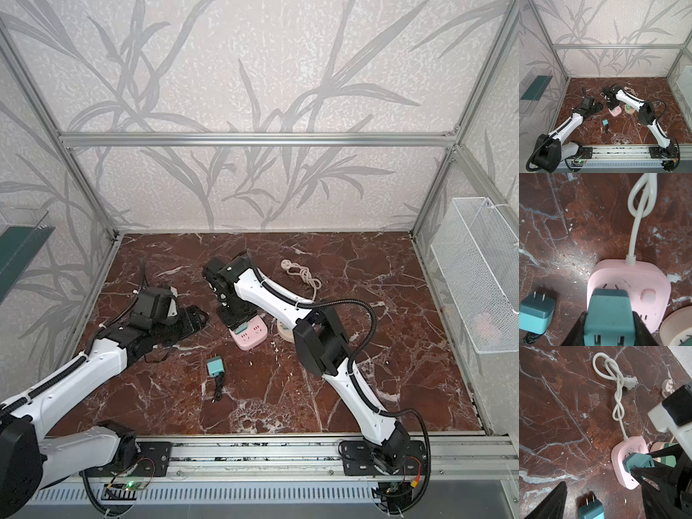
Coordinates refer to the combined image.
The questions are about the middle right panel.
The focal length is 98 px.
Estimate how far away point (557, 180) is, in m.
0.105
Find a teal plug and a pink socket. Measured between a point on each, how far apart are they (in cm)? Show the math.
Teal plug: at (608, 315), depth ≈ 8.1 cm
Pink socket: at (630, 276), depth ≈ 10.6 cm
Gap across the image ≈ 3.6 cm
Depth gap = 10.6 - 8.1 = 2.5 cm
Straight-line distance = √(gap across the image² + depth gap²) = √(3.6² + 2.5²) = 4.4 cm
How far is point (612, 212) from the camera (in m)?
0.113
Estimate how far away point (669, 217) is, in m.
0.112
